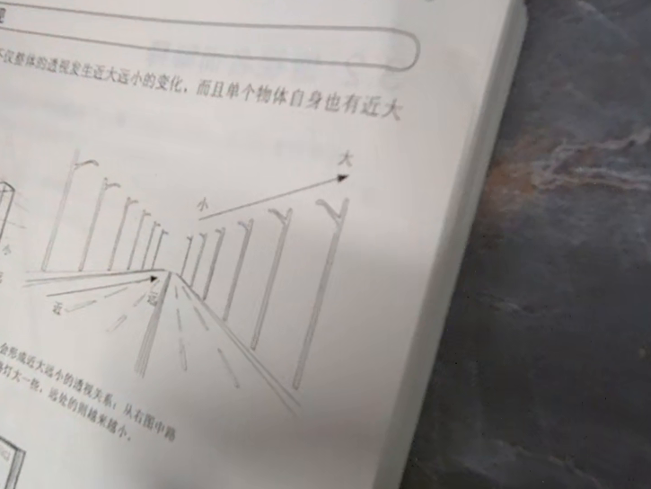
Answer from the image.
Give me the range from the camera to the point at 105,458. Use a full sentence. The point at 105,458 is at a depth of 12.8 centimetres.
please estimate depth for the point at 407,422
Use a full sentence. From where the picture was taken, the point at 407,422 is about 12.1 centimetres away.
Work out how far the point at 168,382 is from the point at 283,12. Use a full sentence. Going straight from the point at 168,382 to the point at 283,12 covers 8.0 centimetres.
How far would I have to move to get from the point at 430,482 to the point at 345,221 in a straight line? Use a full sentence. A straight line from the point at 430,482 to the point at 345,221 would be 4.9 centimetres long.
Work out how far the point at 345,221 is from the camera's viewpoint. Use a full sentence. The camera is separated from the point at 345,221 by 12.4 centimetres.
